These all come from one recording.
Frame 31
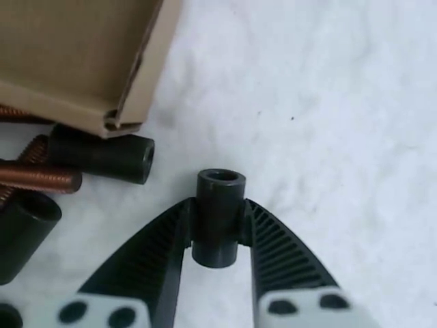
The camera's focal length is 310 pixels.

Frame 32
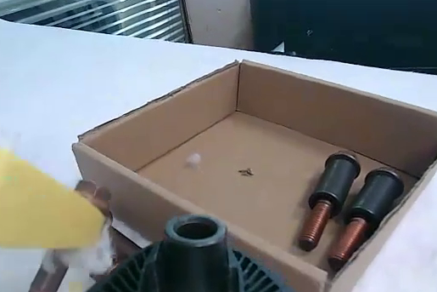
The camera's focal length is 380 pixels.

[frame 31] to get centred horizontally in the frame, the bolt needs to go right.
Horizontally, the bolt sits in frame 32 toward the right.
